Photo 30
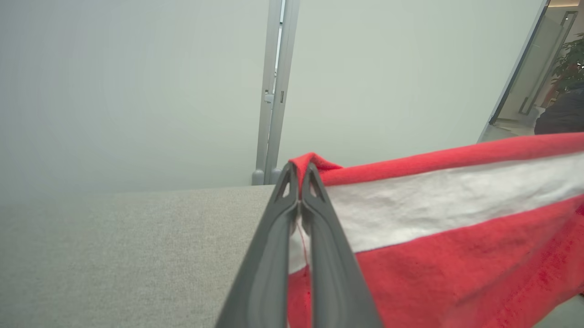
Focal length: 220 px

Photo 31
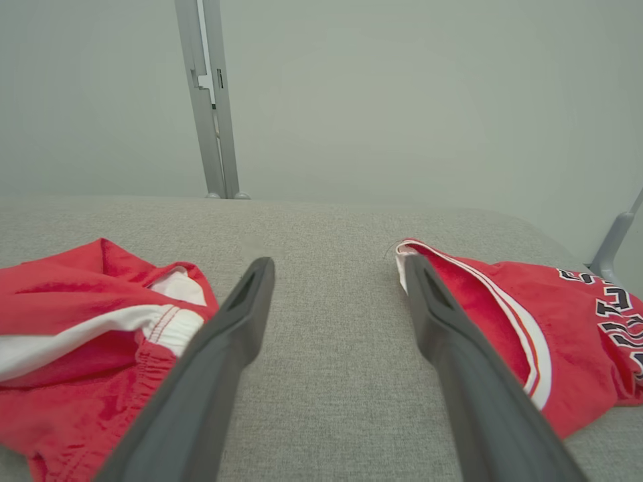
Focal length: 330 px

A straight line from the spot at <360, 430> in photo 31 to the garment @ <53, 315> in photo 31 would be 18.9 centimetres long.
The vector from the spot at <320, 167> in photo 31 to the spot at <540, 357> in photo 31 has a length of 60.6 centimetres.
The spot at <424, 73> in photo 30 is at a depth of 76.6 centimetres.
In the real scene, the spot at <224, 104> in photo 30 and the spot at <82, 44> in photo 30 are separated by 32.6 centimetres, point to point.
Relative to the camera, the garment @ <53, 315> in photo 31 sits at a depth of 18.6 centimetres.
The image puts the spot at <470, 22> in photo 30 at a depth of 72.6 centimetres.
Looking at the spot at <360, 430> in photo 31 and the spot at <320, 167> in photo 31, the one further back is the spot at <320, 167> in photo 31.
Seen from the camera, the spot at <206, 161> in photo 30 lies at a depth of 66.8 centimetres.
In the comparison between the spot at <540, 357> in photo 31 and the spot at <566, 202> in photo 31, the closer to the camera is the spot at <540, 357> in photo 31.
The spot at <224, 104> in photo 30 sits 61.2 centimetres from the camera.
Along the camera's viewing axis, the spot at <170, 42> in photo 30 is 51.1 centimetres out.
